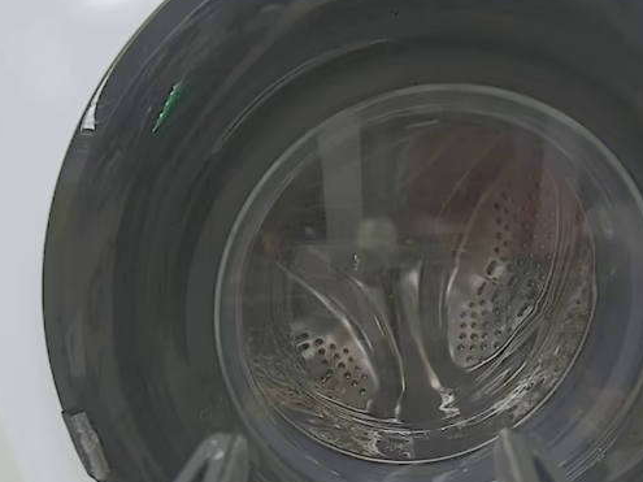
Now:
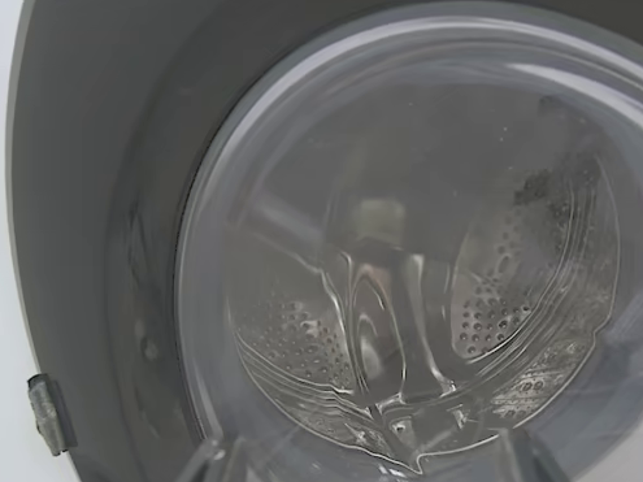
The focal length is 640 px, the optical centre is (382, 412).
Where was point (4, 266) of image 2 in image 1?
[33, 309]
